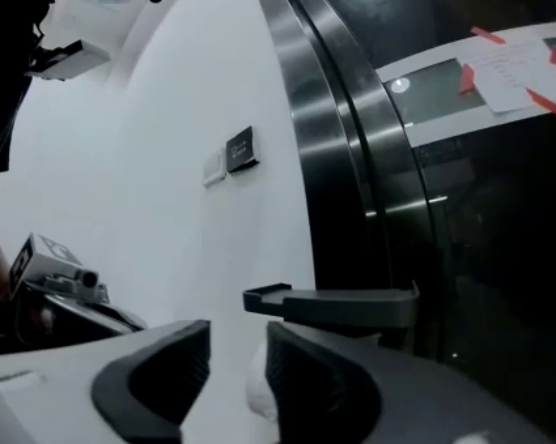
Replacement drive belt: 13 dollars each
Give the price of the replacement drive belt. 13 dollars
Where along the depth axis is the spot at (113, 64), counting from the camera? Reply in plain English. From the lens, the spot at (113, 64) is about 192.2 cm away.
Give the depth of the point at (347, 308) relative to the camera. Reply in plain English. The camera is separated from the point at (347, 308) by 15.1 cm.
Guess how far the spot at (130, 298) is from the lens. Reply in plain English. The camera sees the spot at (130, 298) at a depth of 76.2 cm.
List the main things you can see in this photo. Black gripper fingers, dark tray-like object, white wall, wall switch, metal-framed dark glass, taped paper, boxy device
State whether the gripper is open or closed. Open
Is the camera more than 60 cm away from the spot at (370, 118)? no
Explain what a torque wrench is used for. A torque wrench is used to tighten a bolt or nut to a specific torque.
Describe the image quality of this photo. The picture is somewhat soft and wide-angle distorted, with muted colours and a bright wall beside dark glass.
